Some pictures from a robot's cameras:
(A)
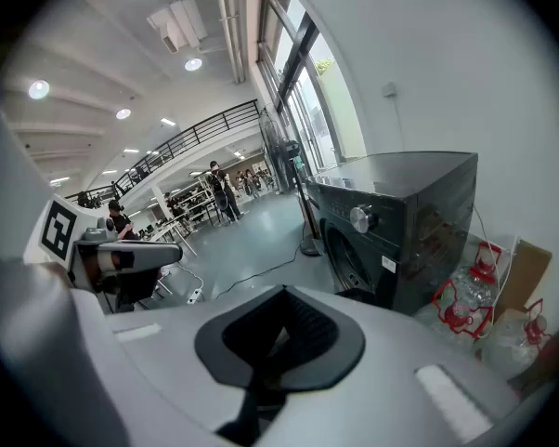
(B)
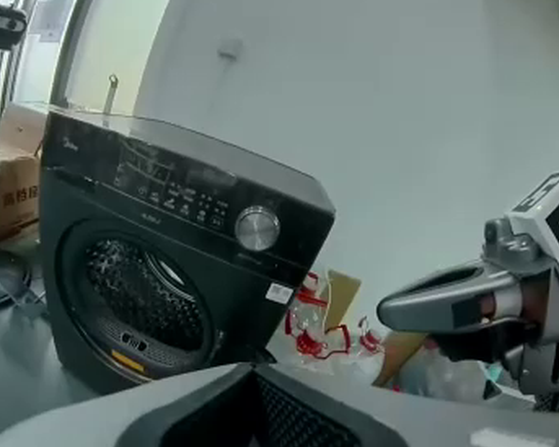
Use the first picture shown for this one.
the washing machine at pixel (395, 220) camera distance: 0.19 m
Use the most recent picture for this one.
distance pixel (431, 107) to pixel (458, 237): 0.60 m
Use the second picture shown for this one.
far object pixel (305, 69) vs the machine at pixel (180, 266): pixel (305, 69)
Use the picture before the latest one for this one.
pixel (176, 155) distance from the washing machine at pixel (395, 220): 6.95 m
